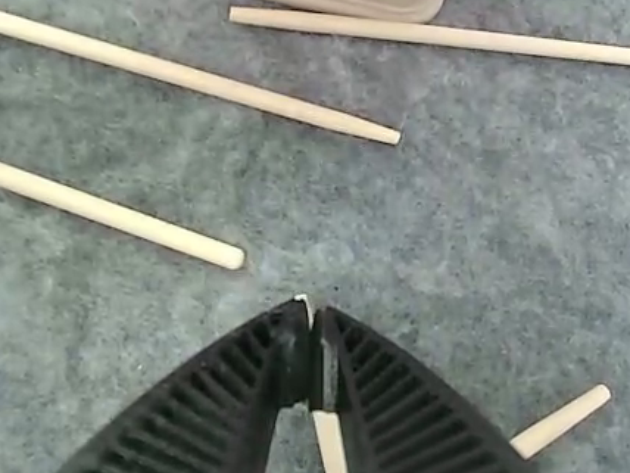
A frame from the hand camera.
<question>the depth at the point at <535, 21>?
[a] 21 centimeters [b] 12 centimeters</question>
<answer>a</answer>
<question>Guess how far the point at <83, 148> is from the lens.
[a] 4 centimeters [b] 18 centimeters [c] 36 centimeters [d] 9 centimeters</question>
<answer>b</answer>
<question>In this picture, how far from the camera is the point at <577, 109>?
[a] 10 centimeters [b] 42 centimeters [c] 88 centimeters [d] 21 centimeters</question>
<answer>d</answer>
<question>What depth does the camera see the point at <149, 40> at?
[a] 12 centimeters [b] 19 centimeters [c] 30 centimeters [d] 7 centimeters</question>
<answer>b</answer>
